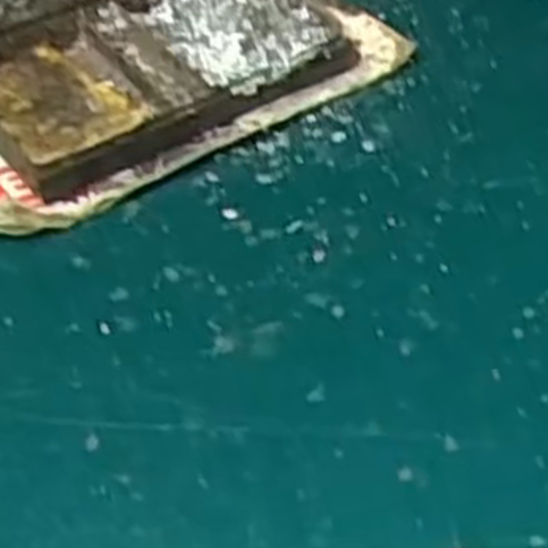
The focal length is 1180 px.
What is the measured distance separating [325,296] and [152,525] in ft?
0.262

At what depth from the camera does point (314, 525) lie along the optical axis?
0.843 ft

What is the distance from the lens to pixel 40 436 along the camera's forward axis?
282 millimetres

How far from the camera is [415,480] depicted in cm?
26.3

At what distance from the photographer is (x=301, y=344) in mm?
297

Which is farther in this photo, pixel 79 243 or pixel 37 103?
pixel 37 103

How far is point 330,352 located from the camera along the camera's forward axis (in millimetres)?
295

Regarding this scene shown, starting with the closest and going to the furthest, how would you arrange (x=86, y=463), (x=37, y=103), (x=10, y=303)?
(x=86, y=463), (x=10, y=303), (x=37, y=103)

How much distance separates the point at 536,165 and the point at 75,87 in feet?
0.462

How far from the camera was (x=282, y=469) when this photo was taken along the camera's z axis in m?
0.269

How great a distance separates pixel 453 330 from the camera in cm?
29.7

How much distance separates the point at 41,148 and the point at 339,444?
13.4 cm

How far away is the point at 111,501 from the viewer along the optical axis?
26.6 centimetres

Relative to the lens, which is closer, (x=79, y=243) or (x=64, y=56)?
(x=79, y=243)

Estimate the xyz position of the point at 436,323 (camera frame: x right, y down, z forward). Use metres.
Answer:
(0.041, 0.013, 0.299)

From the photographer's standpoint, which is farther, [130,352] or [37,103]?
[37,103]

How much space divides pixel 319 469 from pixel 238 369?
3.7 cm

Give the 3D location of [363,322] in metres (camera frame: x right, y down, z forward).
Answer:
(0.023, 0.012, 0.302)

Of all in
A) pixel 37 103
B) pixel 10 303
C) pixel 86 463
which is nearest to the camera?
pixel 86 463

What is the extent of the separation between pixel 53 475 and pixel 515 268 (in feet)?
0.426

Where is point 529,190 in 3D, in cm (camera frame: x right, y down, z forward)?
(7.3, -2.4, 33.3)

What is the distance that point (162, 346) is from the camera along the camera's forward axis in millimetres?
300

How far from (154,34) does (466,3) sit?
0.352ft
